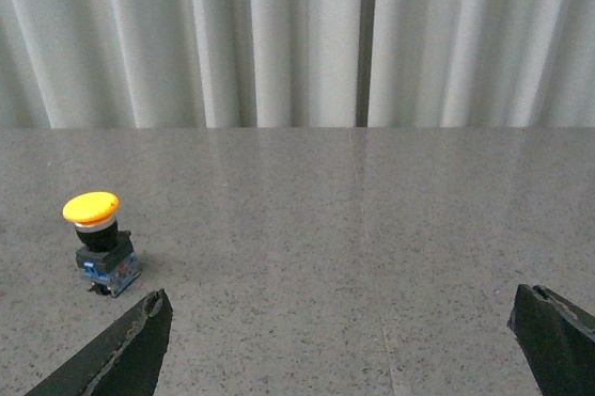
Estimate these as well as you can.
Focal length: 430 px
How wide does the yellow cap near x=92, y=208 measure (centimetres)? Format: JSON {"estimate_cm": 3.9}
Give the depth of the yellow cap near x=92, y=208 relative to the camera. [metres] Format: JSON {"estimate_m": 0.314}
